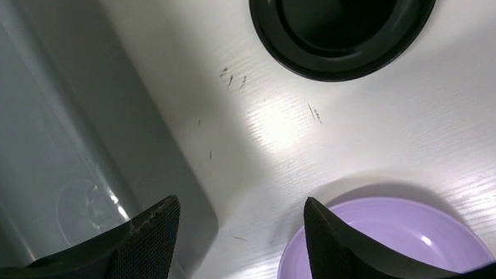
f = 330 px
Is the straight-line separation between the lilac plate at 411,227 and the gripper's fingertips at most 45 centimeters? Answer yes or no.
yes

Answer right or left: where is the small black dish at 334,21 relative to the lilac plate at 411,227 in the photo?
left

